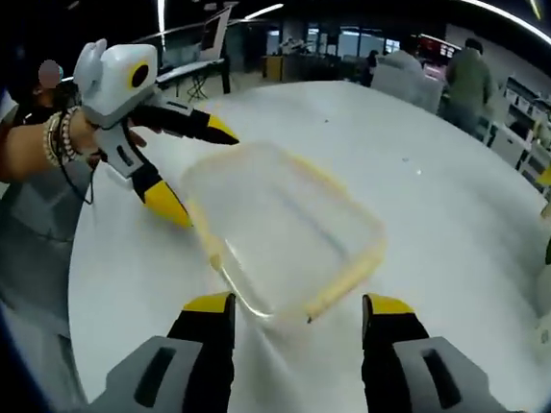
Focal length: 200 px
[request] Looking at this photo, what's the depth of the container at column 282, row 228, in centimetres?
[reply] about 22.6 cm
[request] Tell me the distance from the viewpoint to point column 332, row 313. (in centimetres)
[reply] about 15.4 cm
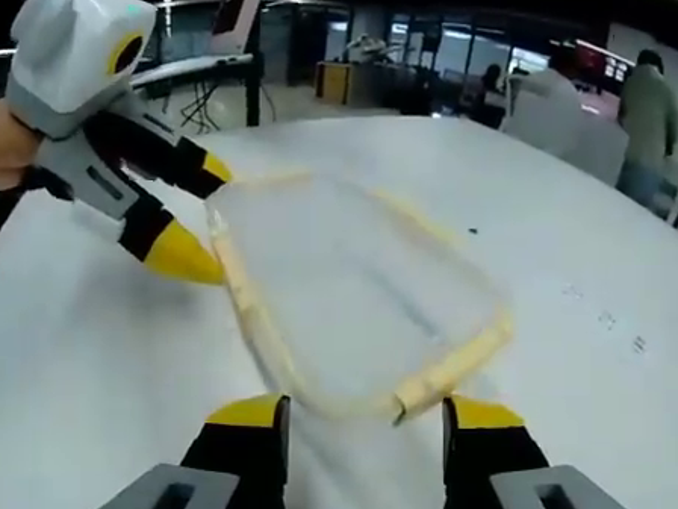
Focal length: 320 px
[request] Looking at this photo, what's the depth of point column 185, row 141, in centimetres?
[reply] about 19.7 cm
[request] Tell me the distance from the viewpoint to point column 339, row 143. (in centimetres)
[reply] about 54.2 cm
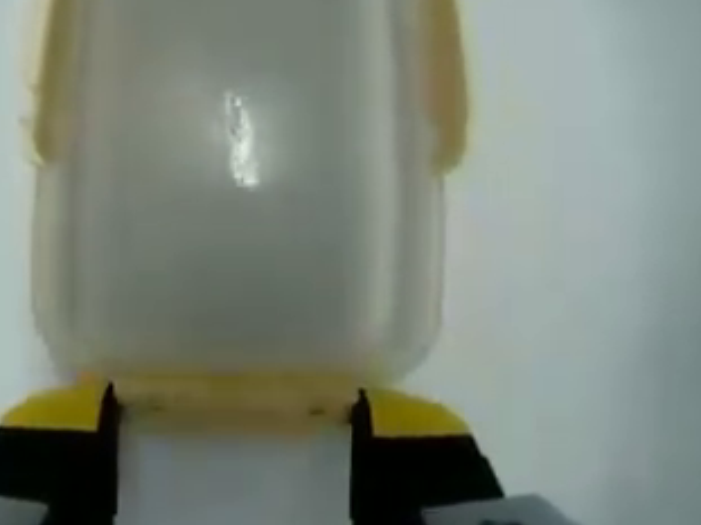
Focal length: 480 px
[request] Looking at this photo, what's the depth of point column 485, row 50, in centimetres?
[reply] about 14.4 cm
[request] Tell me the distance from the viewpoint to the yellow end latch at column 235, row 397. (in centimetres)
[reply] about 12.3 cm
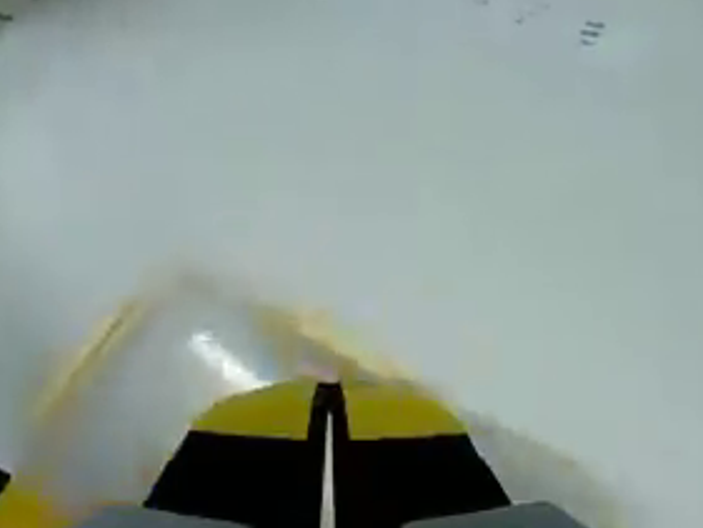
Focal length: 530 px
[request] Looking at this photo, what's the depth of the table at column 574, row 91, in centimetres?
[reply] about 26.6 cm
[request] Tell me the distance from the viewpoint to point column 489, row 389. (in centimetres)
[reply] about 20.6 cm
